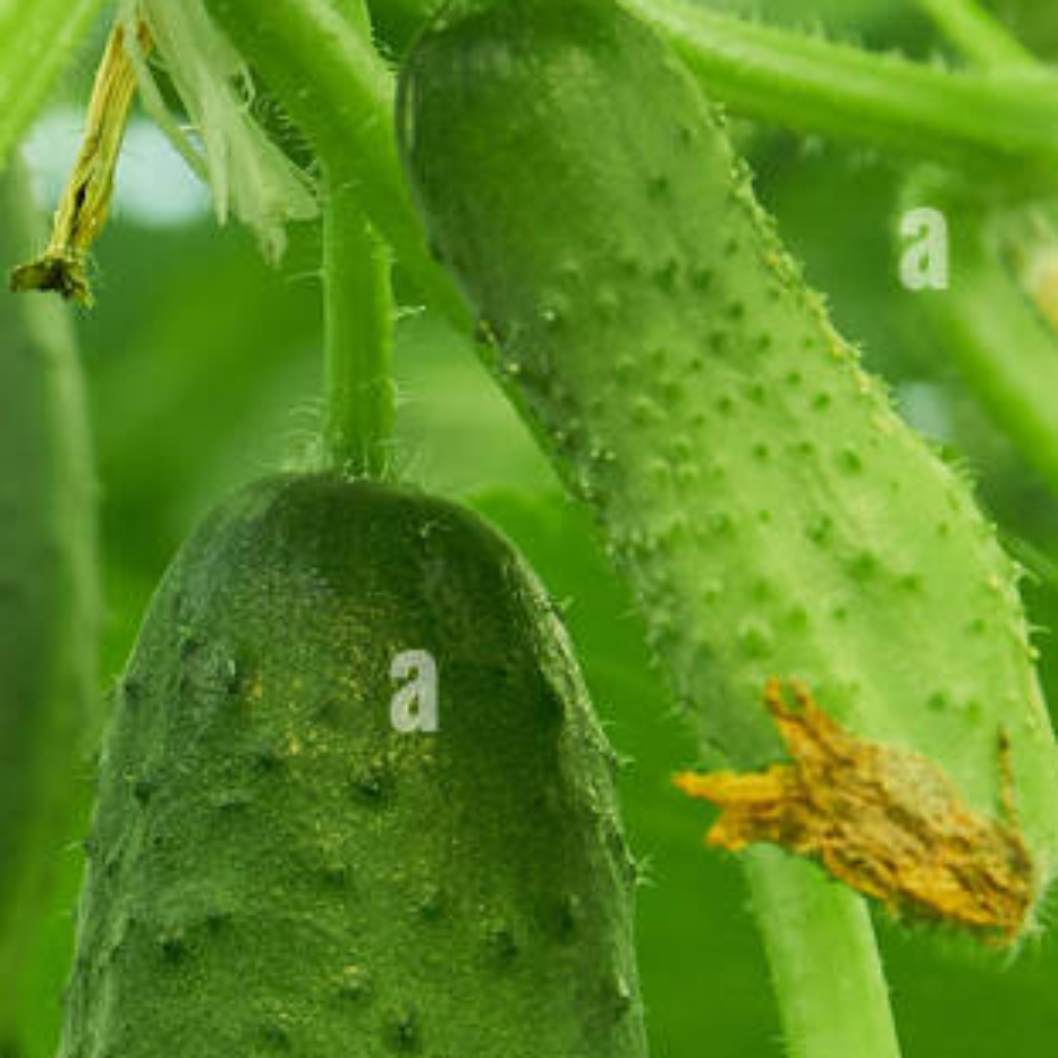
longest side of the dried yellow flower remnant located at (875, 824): 2.2 centimetres
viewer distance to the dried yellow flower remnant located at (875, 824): 43.5 centimetres
